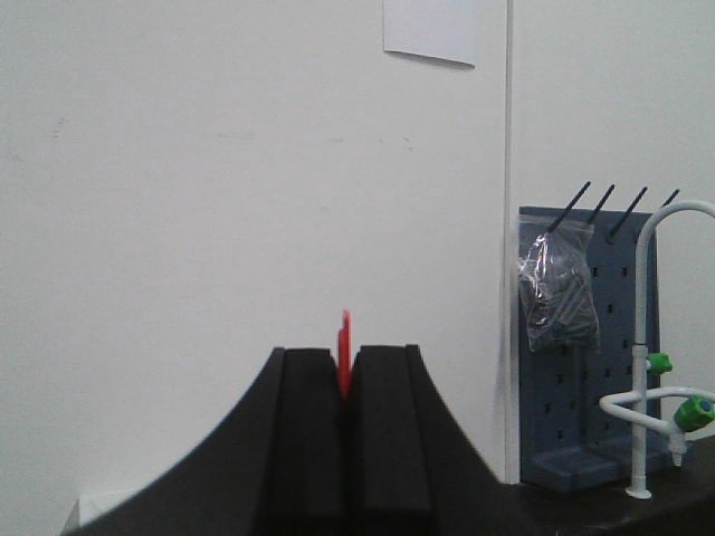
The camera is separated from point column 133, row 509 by 6.6 centimetres.
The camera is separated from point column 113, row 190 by 78.7 centimetres.
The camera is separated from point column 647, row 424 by 89.9 centimetres.
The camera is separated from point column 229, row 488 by 7.1 centimetres.
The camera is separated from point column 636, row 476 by 103.2 centimetres.
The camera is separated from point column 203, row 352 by 84.1 centimetres.
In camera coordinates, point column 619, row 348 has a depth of 121.4 centimetres.
